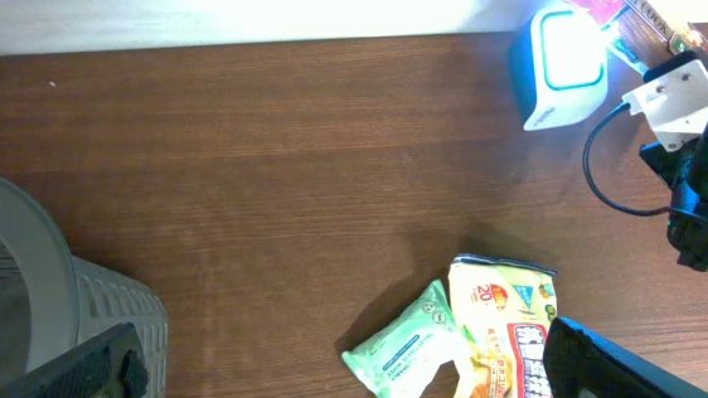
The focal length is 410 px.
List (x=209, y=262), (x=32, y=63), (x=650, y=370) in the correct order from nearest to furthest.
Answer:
(x=650, y=370) → (x=209, y=262) → (x=32, y=63)

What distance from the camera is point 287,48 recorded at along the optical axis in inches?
20.25

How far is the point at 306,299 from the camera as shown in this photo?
0.449 meters

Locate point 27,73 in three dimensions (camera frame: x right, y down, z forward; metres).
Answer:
(-0.392, -0.150, 0.479)

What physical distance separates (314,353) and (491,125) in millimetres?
345

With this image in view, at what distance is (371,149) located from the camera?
0.495 m

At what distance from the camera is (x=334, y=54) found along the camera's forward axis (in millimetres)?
518

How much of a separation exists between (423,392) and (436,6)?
1.435ft

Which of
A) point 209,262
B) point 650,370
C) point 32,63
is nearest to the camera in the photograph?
point 650,370

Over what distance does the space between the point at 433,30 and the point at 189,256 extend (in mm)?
409

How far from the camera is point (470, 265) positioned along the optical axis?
16.85 inches

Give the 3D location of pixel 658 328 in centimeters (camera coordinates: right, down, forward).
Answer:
(35.4, 15.0, 47.6)

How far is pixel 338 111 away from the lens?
50.1 cm

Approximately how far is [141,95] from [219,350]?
31.2 cm

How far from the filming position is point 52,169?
457mm

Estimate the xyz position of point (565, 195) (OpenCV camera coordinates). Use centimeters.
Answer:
(25.8, -0.4, 50.2)

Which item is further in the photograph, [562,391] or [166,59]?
[166,59]

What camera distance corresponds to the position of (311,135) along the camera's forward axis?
492mm

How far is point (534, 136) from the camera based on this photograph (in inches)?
20.34

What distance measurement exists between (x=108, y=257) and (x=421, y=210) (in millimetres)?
354

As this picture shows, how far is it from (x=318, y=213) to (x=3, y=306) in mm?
343

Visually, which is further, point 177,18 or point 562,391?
point 177,18

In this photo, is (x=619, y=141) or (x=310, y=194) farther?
(x=619, y=141)
